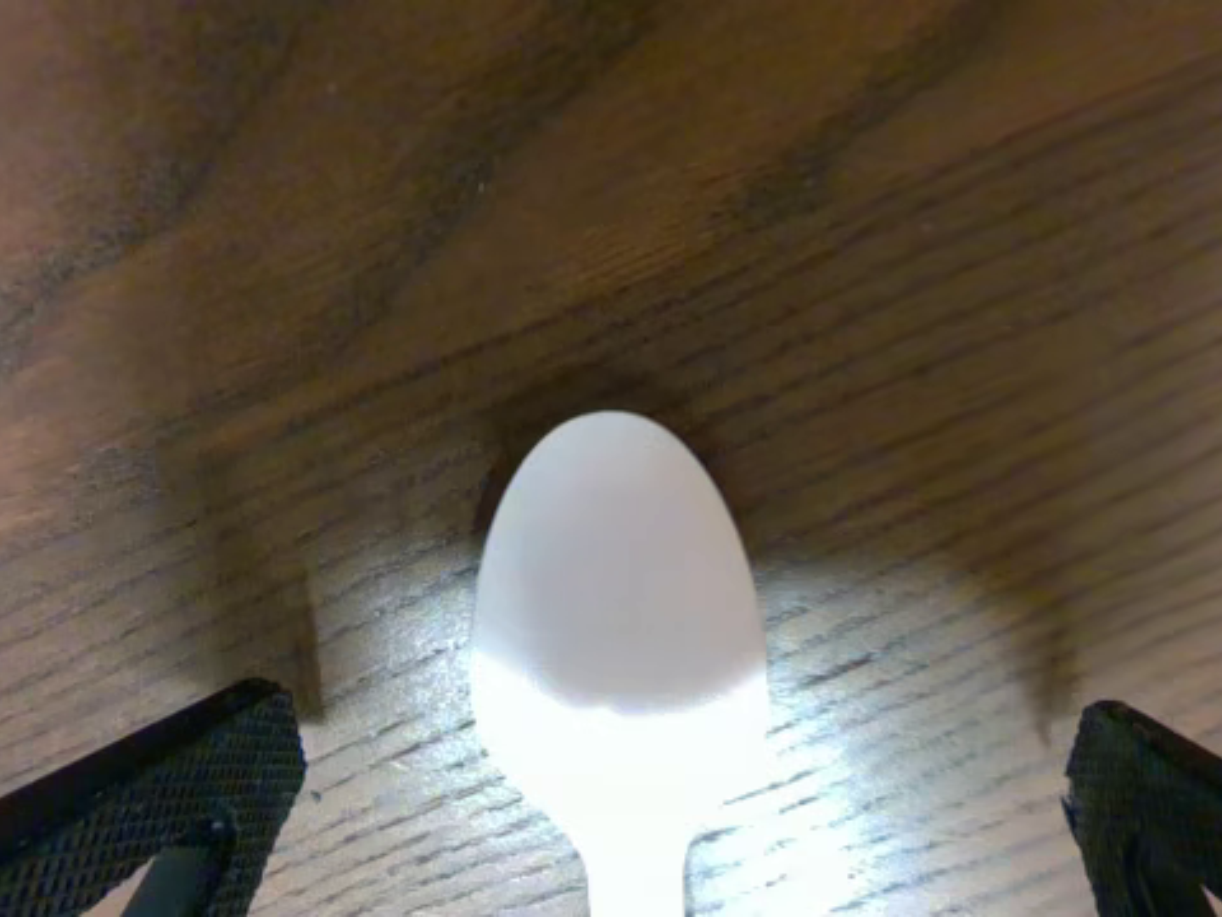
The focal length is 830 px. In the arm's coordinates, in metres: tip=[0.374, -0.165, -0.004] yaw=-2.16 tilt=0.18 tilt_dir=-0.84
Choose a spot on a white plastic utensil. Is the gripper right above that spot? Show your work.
White plastic utensil: pixel (619, 691)
Going straight down, the gripper lands at: (675, 751)
Error right in the image ≈ -0.006 m
Error up in the image ≈ 0.008 m
Image right, in the arm's axes = (cos(yaw), sin(yaw)) = (cos(-2.16), sin(-2.16)) = (-0.556, -0.831)
Image up, in the arm's axes = (-sin(yaw), cos(yaw)) = (0.831, -0.556)
Move = error right · image right + error up · image up = -0.006 · (-0.556, -0.831) + 0.008 · (0.831, -0.556) = (0.010, 0.001) m
New position = tip + move = (0.374, -0.165) + (0.010, 0.001) = (0.384, -0.164) m
Distance to move = √(0.010² + 0.001²) = 0.010 m
Lined up (within 0.02 m)? 0.010 < 0.02, so yes
